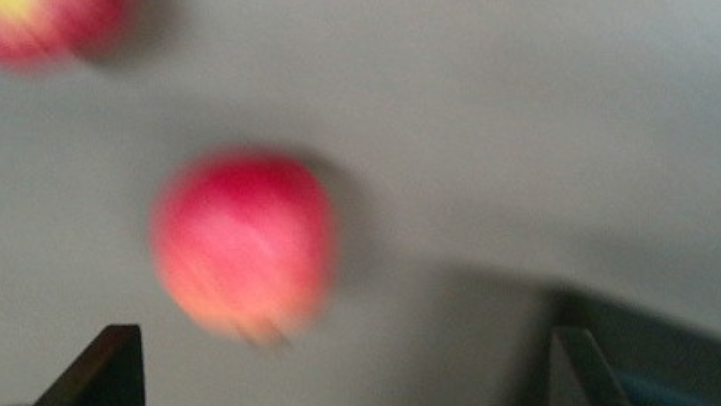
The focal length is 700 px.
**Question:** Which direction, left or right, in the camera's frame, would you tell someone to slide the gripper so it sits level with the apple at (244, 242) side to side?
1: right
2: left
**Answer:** 2

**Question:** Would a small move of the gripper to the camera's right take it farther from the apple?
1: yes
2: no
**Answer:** 1

